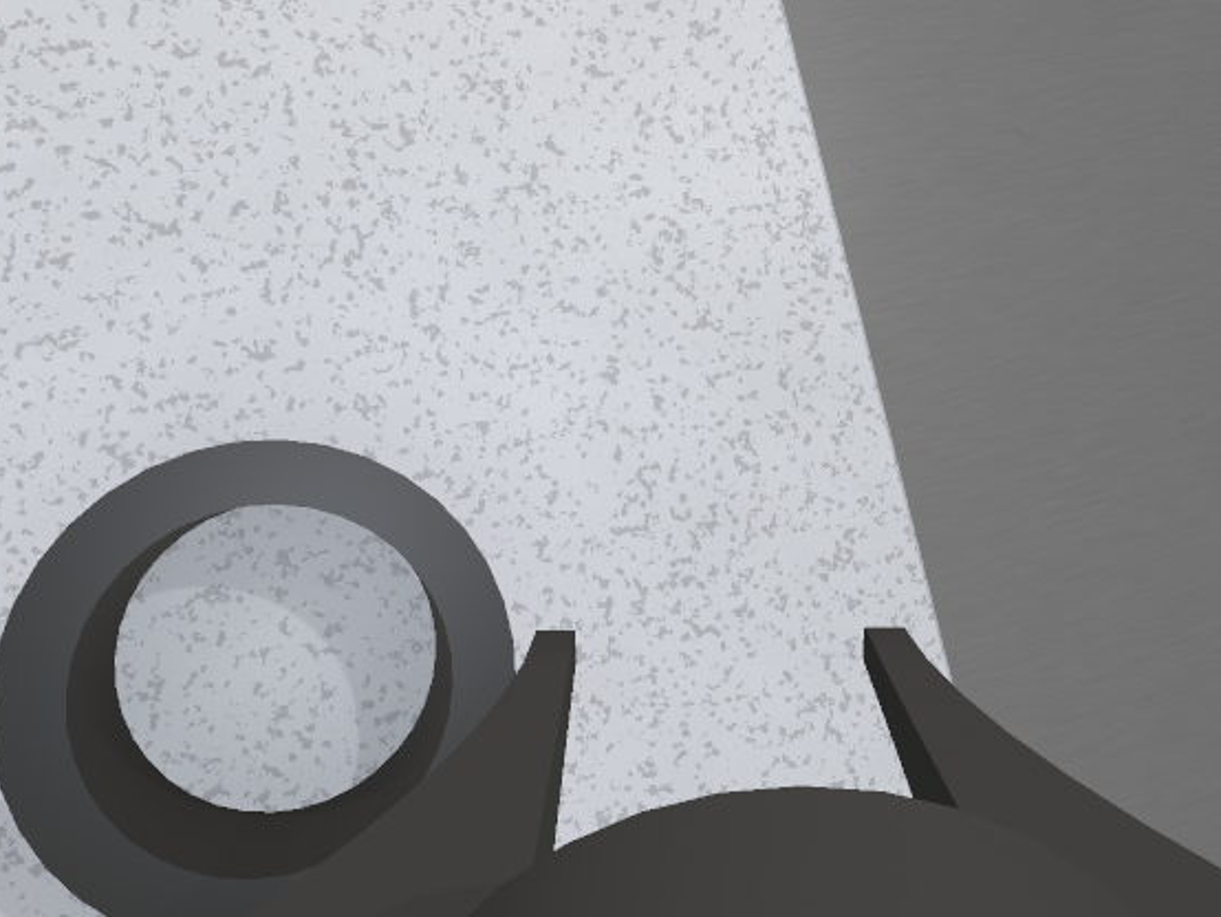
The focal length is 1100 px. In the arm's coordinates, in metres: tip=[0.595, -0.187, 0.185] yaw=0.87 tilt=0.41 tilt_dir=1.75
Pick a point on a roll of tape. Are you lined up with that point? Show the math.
Roll of tape: pixel (87, 737)
Spot straight below the gripper: (561, 575)
Error right in the image ≈ -0.107 m
Error up in the image ≈ -0.026 m
Image right, in the arm's axes = (cos(yaw), sin(yaw)) = (cos(0.87), sin(0.87)) = (0.645, 0.764)
Image up, in the arm's axes = (-sin(yaw), cos(yaw)) = (-0.764, 0.645)
Move = error right * image right + error up * image up = -0.107 * (0.645, 0.764) + (-0.026) * (-0.764, 0.645) = (-0.049, -0.099) m
New position = tip + move = (0.595, -0.187) + (-0.049, -0.099) = (0.546, -0.286) m
Distance to move = sqrt((-0.049)^2 + (-0.099)^2) = 0.110 m
Lined up (within 0.02 m)? 0.110 >= 0.02, so no
